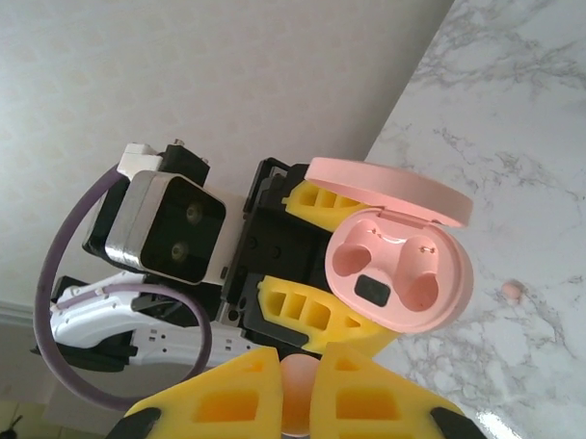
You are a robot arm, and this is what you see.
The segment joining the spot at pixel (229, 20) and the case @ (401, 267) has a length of 0.65 m.
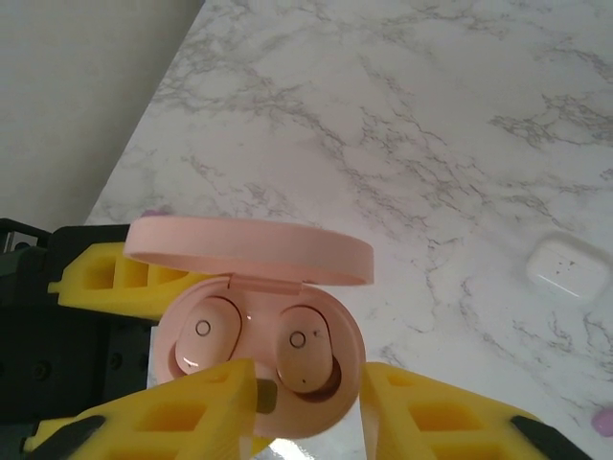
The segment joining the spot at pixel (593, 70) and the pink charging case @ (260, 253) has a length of 0.46 m.
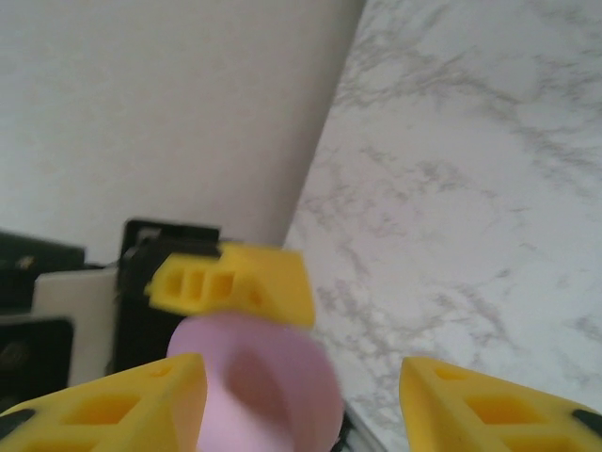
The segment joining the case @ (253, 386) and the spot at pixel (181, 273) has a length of 0.05 m.
